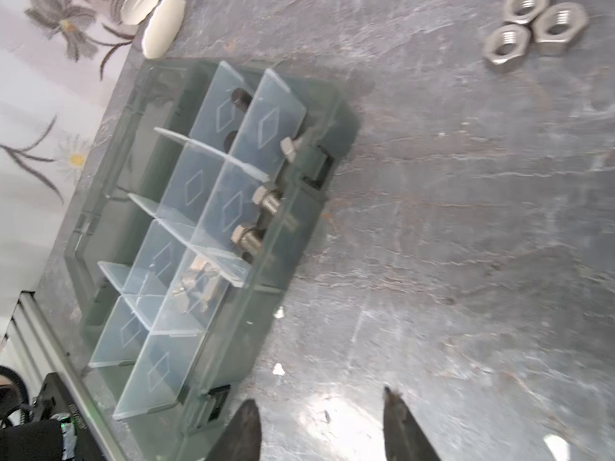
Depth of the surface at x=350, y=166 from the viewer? It's about 26.0 centimeters away.
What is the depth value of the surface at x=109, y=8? 56.5 centimeters, roughly.
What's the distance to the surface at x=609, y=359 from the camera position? That's 15.2 centimeters.
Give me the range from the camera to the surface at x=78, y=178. Depth: 60.3 centimeters.
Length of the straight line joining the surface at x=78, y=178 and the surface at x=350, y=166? 56.6 centimeters or so.
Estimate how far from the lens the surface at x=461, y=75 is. It's 22.6 centimeters away.
